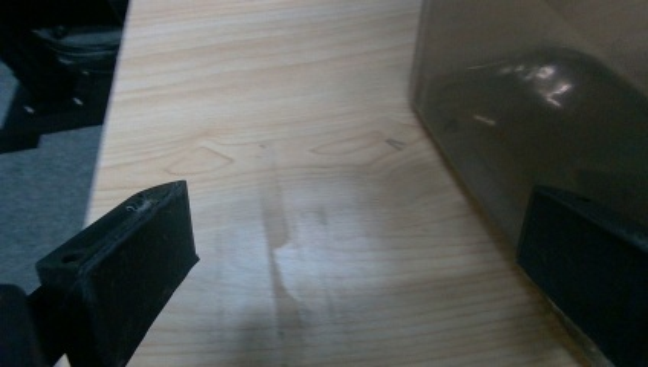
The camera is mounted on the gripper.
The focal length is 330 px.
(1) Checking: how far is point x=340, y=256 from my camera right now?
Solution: 134 millimetres.
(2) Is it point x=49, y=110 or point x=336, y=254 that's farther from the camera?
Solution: Point x=49, y=110.
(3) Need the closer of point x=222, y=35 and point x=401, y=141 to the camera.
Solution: Point x=401, y=141.
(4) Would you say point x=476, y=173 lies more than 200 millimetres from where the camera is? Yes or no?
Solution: No.
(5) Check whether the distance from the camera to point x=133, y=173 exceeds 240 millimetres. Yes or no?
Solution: No.
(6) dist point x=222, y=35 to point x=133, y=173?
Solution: 107 millimetres.
